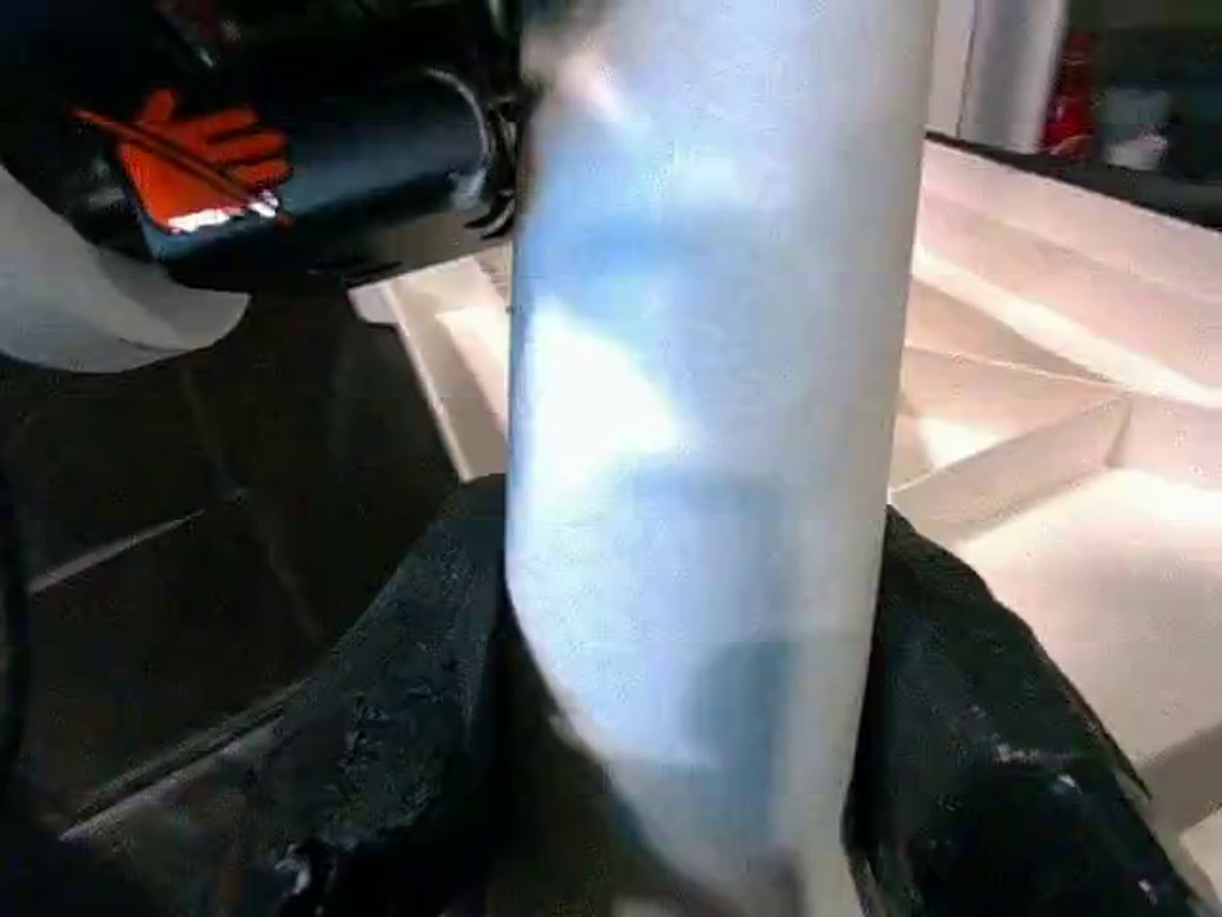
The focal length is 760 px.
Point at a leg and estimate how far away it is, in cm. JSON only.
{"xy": [707, 423], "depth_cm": 6.9}
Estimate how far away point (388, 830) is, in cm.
5.6
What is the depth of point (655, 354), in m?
0.07
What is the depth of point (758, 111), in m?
0.06
